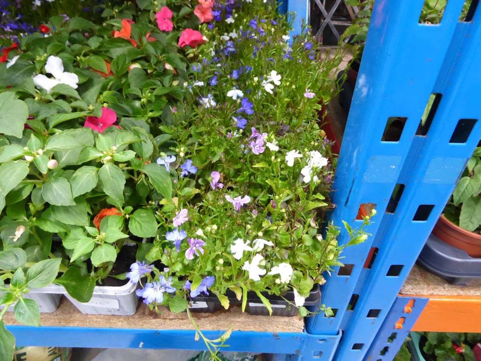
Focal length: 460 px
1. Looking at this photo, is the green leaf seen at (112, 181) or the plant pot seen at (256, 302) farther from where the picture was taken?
The plant pot.
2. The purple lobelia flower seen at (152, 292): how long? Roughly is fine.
0.04 meters.
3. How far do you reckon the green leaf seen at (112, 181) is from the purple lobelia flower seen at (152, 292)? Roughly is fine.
0.14 meters.
